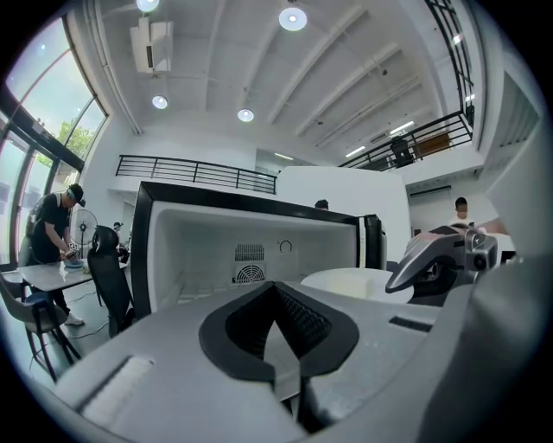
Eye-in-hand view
Looking through the camera, the point at (239, 149) is about 4.44 m away.
The depth of the point at (261, 125) minus the depth of the point at (233, 255) comes out to 4.41 m.
From the camera's viewpoint, the farther of the point at (257, 280) and the point at (354, 131) is the point at (354, 131).
Between the point at (308, 156) and the point at (241, 222), the one more in the foreground is the point at (241, 222).
